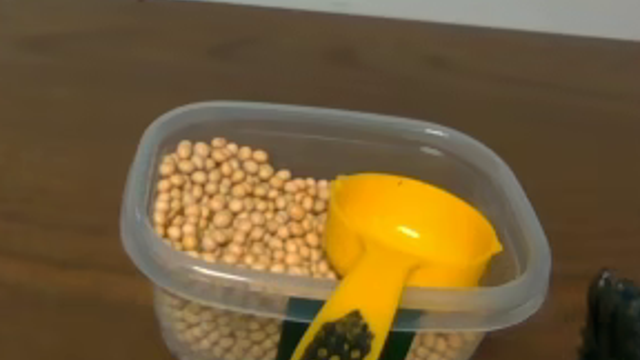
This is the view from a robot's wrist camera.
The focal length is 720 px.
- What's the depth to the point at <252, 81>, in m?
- 0.500 m
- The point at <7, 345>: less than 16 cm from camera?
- no
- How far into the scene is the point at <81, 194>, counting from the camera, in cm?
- 37.1 cm
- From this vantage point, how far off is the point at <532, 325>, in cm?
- 35.7 cm
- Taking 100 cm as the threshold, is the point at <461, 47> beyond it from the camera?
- no
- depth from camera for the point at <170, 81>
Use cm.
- 48.2 cm
